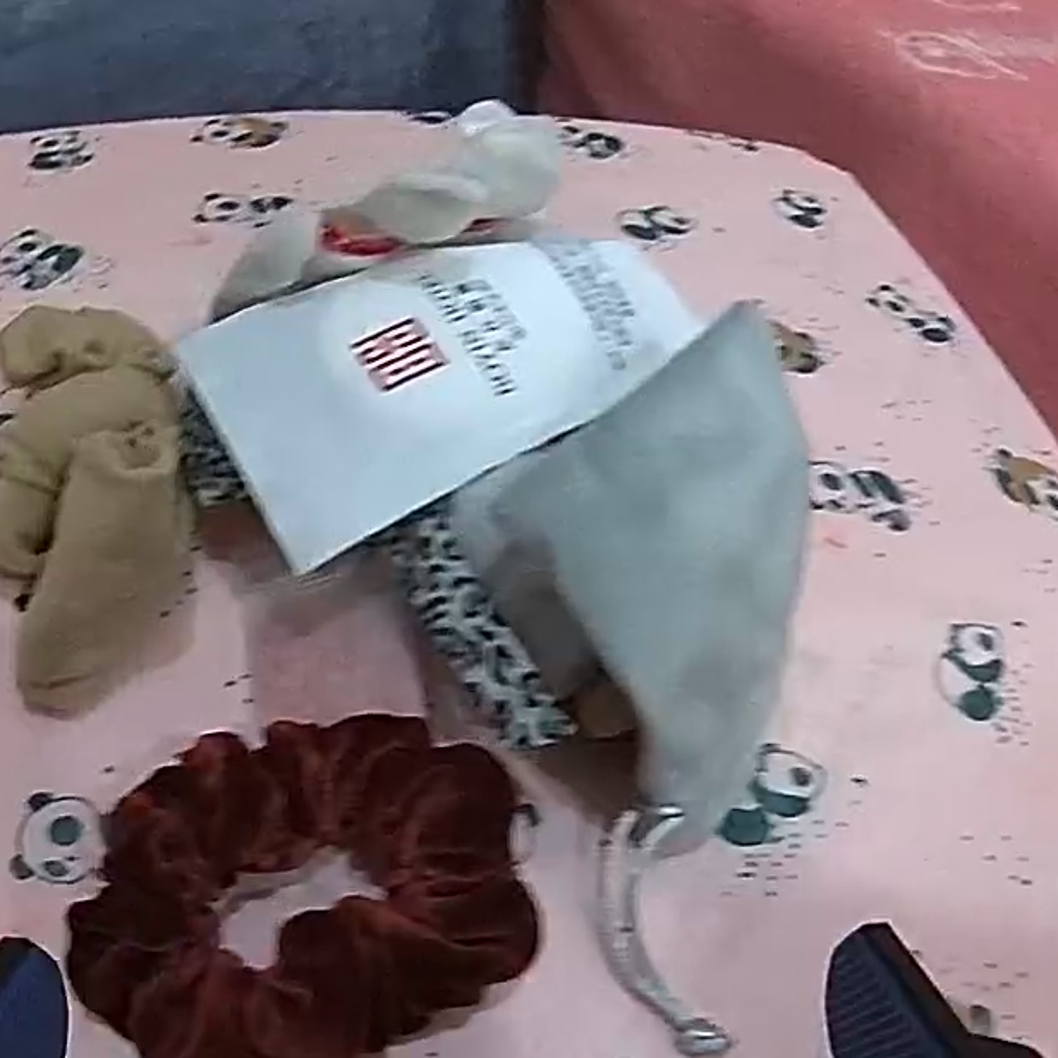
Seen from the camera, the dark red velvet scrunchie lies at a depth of 17 cm.
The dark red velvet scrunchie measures 9 cm across.
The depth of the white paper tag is 21 cm.
